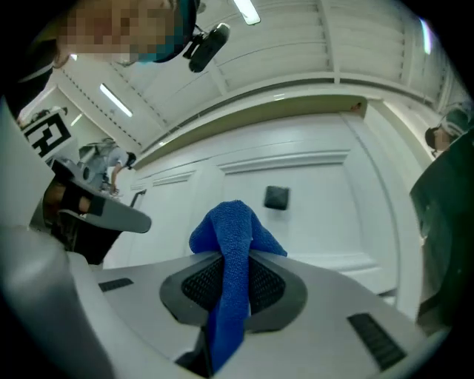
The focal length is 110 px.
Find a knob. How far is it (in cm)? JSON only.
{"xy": [277, 197], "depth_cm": 13.1}
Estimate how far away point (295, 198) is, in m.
0.138
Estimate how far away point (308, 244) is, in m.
0.107
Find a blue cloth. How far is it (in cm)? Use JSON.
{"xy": [232, 258], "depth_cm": 8.4}
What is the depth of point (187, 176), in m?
0.264
